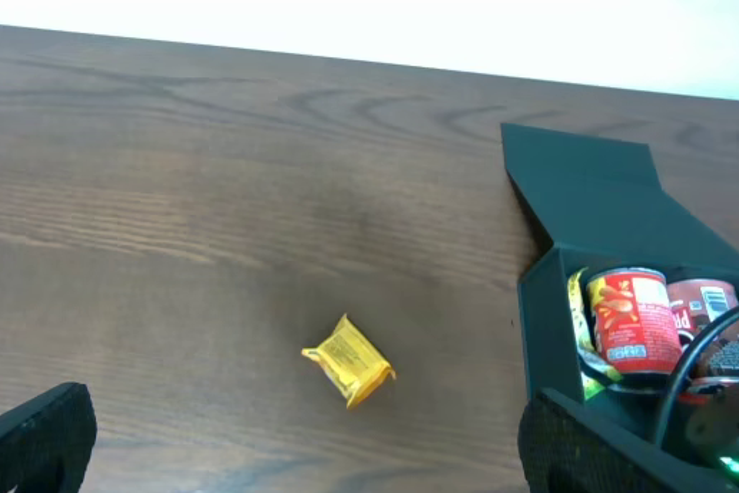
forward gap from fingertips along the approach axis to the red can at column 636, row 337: 10.3 in
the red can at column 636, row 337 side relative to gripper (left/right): right
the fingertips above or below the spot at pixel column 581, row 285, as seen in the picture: below
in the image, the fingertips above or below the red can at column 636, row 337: below
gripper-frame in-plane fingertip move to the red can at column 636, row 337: right: 11.7 in, then down: 7.2 in
